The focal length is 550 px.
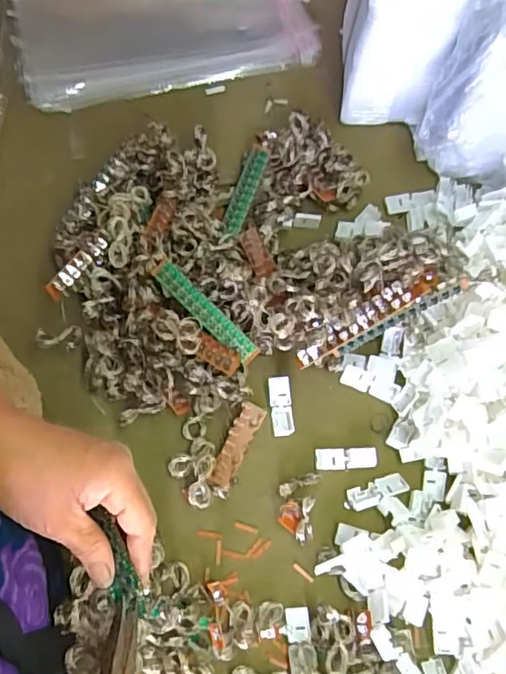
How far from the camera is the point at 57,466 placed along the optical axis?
291 millimetres

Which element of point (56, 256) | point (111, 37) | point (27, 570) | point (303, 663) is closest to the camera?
point (27, 570)

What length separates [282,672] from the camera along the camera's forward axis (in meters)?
0.44

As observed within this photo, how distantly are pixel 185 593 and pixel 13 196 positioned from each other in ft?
1.52

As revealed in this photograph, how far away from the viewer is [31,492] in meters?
0.29

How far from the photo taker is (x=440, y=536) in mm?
464

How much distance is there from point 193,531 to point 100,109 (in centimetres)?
48.5

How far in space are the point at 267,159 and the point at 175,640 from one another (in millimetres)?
484

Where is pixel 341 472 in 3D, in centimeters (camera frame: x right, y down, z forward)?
(7.9, 13.0, 51.1)

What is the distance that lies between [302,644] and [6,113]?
2.111 feet

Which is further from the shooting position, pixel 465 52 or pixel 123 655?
pixel 465 52

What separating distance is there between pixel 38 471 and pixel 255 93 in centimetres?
53.7

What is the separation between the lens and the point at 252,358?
53.1cm

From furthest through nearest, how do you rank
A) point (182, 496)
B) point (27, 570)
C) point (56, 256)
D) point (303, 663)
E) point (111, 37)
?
point (111, 37) > point (56, 256) > point (182, 496) > point (303, 663) > point (27, 570)

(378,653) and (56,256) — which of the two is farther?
(56,256)

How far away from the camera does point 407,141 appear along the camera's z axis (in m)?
0.66

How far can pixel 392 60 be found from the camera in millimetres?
594

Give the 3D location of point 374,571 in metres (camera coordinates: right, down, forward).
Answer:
(0.102, 0.204, 0.462)

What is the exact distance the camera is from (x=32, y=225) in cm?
59.7

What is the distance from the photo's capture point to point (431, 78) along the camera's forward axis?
23.33 inches

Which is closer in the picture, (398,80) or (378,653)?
(378,653)

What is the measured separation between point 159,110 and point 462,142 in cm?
33.3

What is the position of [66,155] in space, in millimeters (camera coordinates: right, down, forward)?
(-213, -198, 629)
